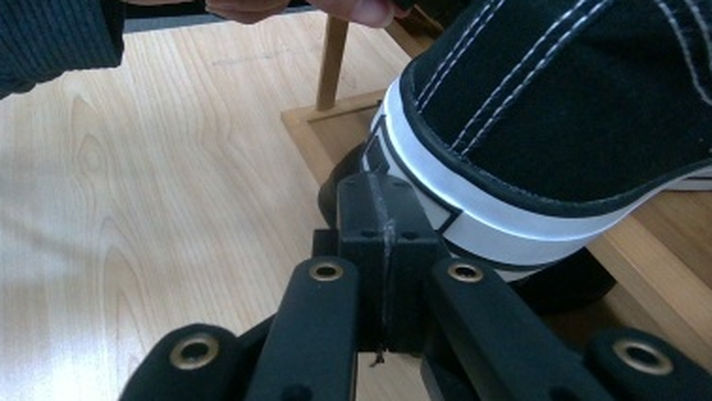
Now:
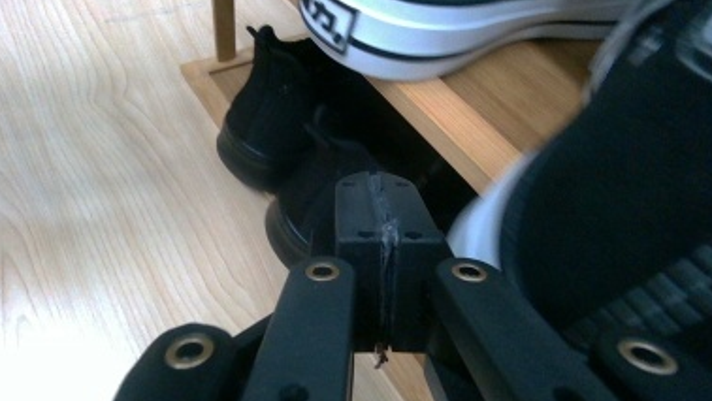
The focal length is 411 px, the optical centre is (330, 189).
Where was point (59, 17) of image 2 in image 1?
[172, 58]
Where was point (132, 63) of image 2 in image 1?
[236, 106]
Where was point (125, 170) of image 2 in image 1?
[228, 215]
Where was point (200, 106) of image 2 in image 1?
[299, 156]
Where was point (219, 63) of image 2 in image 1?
[318, 112]
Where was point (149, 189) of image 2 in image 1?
[250, 236]
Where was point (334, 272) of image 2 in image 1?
on the gripper
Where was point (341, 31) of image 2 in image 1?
moved
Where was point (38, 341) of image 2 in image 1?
hidden
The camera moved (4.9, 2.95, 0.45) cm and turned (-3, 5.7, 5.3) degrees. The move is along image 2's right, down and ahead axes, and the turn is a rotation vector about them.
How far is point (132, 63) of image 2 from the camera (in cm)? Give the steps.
Same point in image 1: (236, 106)
Lens distortion: small
Corrected for the turn = (236, 106) rotated by (3, -5.7, -5.3) degrees = (182, 92)
Shift in x = 182 - 132 = 50 px
Pixels from centre = 182 - 330 = -148 px
Depth = (focal length * move right - pixels from centre * move ahead) / shift = (411 * 4.9 - (-148) * 0.45) / 50 = (2013.9 - (-66.6)) / 50 = 2080.5 / 50 = 41.6 cm
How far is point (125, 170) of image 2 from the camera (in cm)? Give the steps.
Same point in image 1: (228, 215)
Lens distortion: small
Corrected for the turn = (228, 215) rotated by (3, -5.7, -5.3) degrees = (186, 205)
Shift in x = 186 - 125 = 61 px
Pixels from centre = 186 - 330 = -144 px
Depth = (focal length * move right - pixels from centre * move ahead) / shift = (411 * 4.9 - (-144) * 0.45) / 61 = (2013.9 - (-64.8)) / 61 = 2078.7 / 61 = 34.1 cm
